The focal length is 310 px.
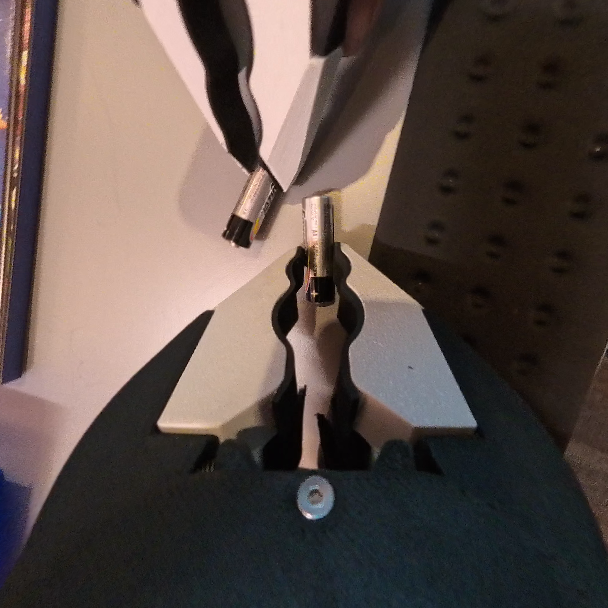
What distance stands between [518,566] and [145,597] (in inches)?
1.95

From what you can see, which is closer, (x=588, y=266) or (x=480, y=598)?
(x=480, y=598)

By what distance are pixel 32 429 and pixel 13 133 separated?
16.3cm

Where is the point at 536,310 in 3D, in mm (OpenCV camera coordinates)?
(92, 2, 118)

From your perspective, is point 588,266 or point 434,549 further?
point 588,266

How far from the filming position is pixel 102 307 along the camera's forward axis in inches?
6.94

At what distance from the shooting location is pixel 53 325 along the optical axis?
0.599ft

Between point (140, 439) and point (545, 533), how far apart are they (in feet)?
0.236

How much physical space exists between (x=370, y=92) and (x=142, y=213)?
128mm

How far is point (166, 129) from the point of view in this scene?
5.99 inches

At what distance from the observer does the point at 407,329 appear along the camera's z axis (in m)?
0.086

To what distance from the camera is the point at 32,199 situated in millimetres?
167

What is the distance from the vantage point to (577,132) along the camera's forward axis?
0.104 meters

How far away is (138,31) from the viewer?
0.474 feet

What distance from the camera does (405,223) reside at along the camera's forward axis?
0.127 metres

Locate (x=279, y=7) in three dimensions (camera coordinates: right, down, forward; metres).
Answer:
(-0.006, -0.073, 0.070)

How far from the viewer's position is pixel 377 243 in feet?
0.441

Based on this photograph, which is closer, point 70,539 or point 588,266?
point 70,539

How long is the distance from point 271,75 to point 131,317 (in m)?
0.142

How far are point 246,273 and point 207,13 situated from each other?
101 millimetres

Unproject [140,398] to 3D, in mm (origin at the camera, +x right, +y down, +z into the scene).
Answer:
(-36, 20, 72)
